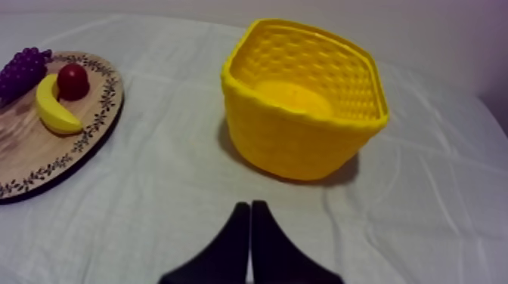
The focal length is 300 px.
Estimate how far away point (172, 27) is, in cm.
54.8
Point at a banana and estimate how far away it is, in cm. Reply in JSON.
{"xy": [59, 119], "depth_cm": 28.7}
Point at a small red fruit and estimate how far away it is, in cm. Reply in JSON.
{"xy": [72, 77], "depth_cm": 33.1}
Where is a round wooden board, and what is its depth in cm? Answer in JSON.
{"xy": [39, 154], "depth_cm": 27.5}
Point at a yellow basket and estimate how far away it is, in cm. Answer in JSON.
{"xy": [321, 128], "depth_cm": 26.1}
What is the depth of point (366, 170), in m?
0.374
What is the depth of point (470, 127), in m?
0.532
